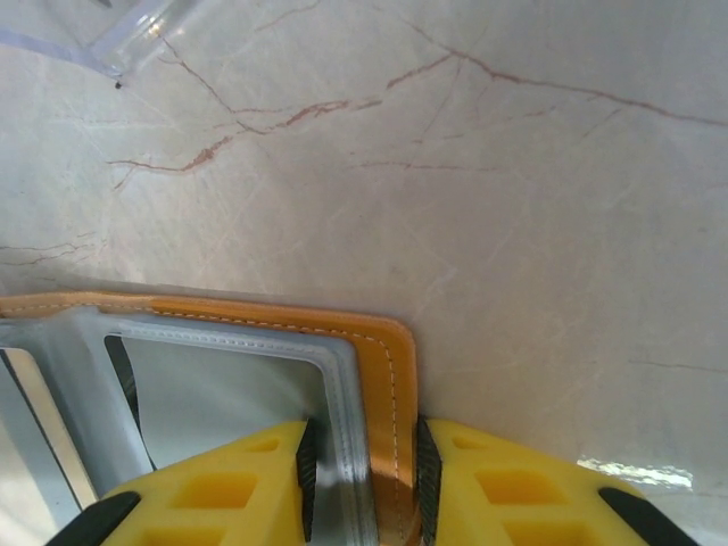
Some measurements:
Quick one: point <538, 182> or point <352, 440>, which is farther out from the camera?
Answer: point <352, 440>
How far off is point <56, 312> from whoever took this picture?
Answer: 10.5 centimetres
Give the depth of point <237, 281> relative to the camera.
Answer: 9.1 centimetres
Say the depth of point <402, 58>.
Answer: 6.3 centimetres
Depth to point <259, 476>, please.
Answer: 6.9 centimetres
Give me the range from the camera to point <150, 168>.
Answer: 8.5 centimetres
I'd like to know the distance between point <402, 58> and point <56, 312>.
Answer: 9.7 centimetres
